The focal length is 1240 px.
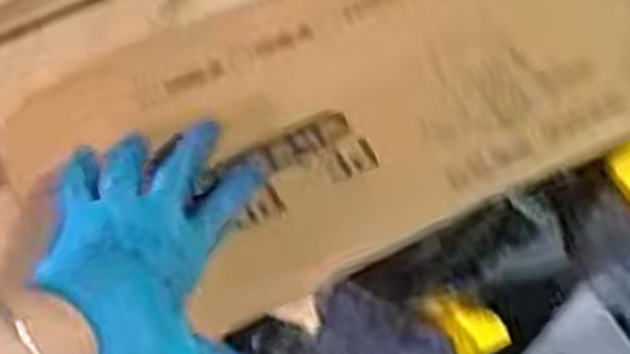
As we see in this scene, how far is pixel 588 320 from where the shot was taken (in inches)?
29.84

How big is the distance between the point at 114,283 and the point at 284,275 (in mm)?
108

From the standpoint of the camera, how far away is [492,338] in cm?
76.1

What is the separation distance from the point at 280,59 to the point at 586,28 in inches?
7.54

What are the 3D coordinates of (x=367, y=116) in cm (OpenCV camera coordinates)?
(3.2, -3.7, 75.0)

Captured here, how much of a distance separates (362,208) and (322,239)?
3.0cm

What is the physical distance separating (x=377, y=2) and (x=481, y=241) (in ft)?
0.549

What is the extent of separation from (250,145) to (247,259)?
7.1 cm

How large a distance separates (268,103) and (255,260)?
99 mm

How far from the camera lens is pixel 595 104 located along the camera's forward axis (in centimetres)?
74.3

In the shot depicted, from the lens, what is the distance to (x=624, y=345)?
2.483 feet

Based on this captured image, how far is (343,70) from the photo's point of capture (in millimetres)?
766

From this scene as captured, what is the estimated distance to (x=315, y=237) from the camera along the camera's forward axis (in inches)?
28.67

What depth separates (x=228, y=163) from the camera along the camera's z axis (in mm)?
751

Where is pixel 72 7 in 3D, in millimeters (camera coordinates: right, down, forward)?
(-155, -109, 802)

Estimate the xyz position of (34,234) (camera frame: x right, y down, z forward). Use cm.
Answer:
(-15.3, 3.2, 69.2)

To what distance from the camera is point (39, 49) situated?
80.8cm

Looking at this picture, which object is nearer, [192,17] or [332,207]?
[332,207]

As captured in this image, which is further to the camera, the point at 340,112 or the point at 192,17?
the point at 192,17

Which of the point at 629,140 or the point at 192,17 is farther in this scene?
the point at 192,17

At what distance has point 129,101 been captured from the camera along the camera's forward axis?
0.769m
